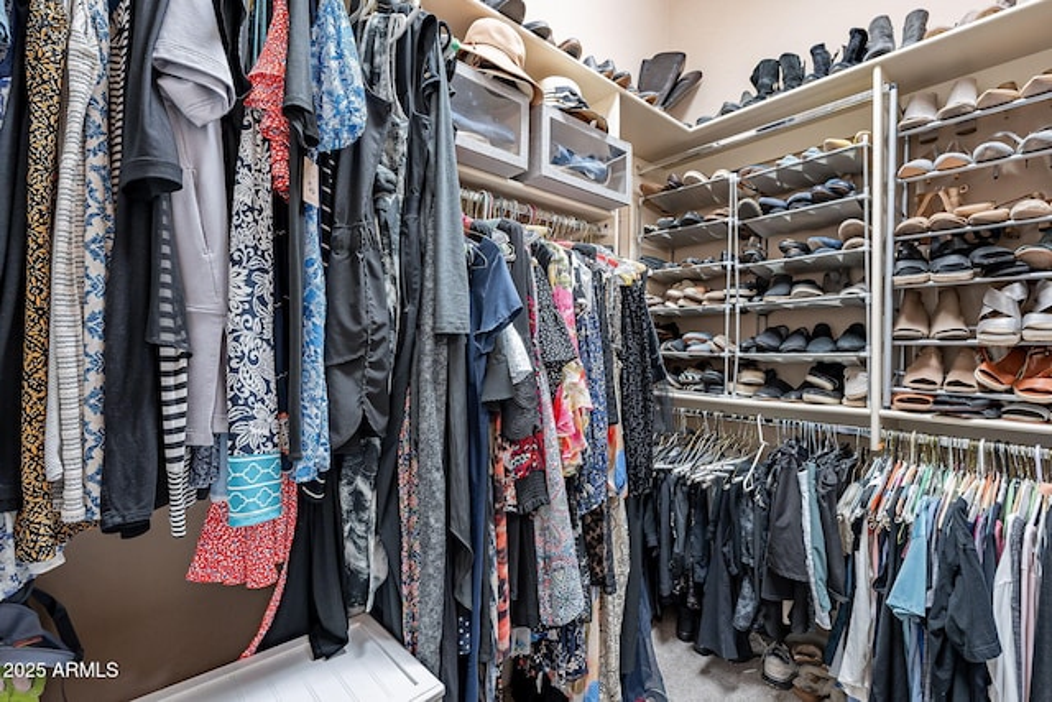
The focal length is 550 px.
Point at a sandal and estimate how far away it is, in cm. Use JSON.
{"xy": [1001, 316], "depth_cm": 150.8}
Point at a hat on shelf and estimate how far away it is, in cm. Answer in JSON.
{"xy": [498, 55], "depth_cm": 132.7}
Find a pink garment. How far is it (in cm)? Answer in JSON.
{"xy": [245, 546], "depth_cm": 92.4}
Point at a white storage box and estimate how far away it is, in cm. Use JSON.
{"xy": [490, 124], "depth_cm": 138.0}
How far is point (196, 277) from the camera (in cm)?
78.8
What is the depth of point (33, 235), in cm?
71.7
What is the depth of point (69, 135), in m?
0.719
